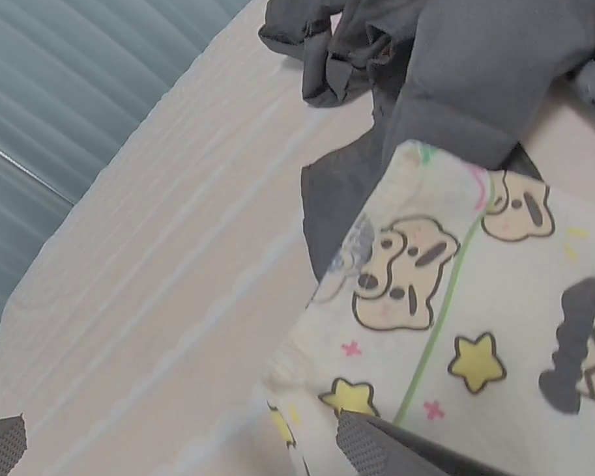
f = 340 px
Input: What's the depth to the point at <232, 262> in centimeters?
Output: 24.3 centimeters
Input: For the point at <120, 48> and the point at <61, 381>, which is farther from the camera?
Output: the point at <120, 48>
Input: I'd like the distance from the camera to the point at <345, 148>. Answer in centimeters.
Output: 23.6 centimeters
